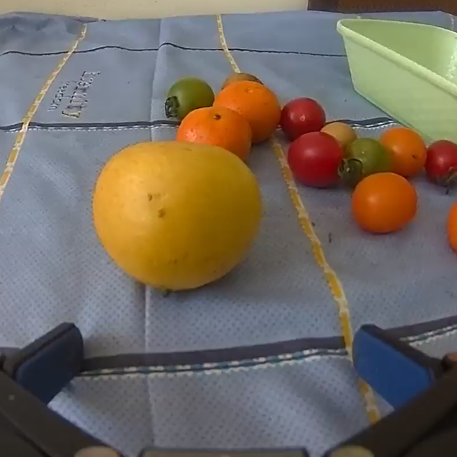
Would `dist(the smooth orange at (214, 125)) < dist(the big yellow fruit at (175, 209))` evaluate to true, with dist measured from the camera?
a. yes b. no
b
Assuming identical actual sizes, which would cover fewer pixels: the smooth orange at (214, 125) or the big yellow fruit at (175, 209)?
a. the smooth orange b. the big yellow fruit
a
